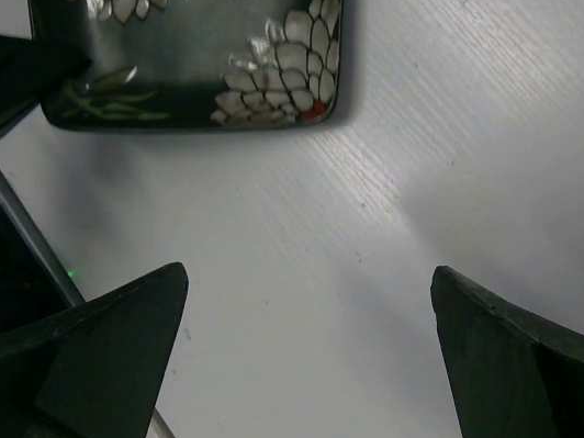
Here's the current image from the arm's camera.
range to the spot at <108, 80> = 0.275 meters.
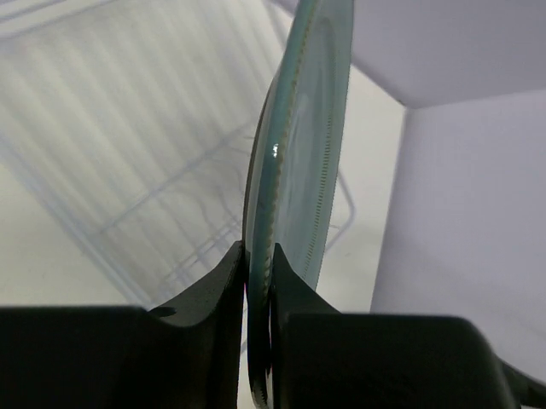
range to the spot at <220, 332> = 0.075 meters.
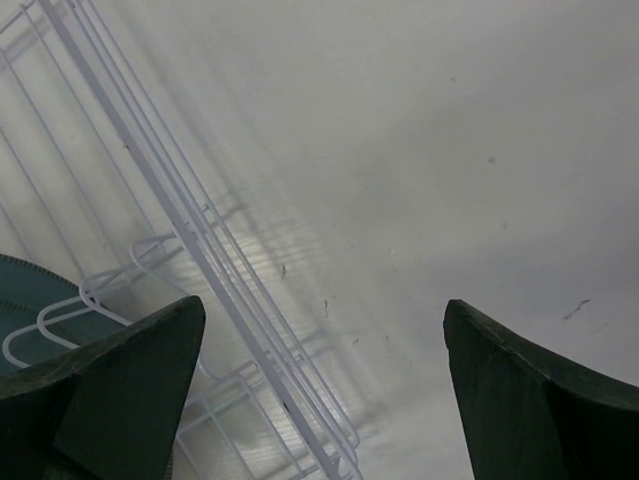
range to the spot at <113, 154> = 0.331 meters.
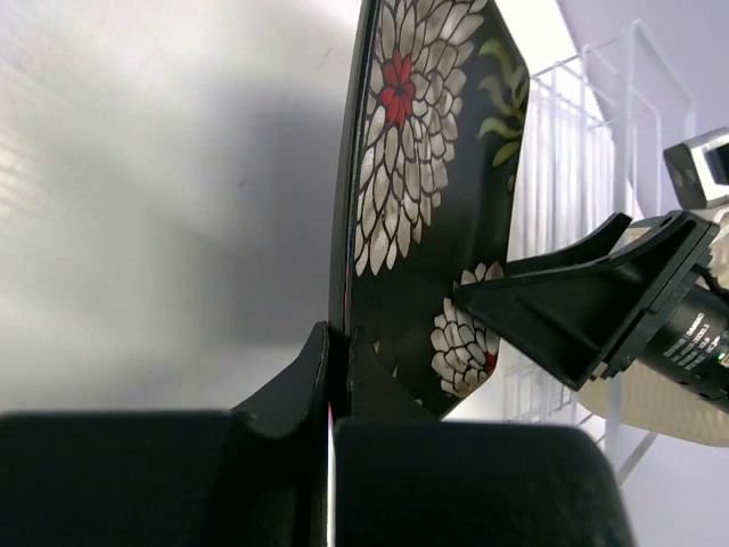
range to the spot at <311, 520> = 0.070 meters.
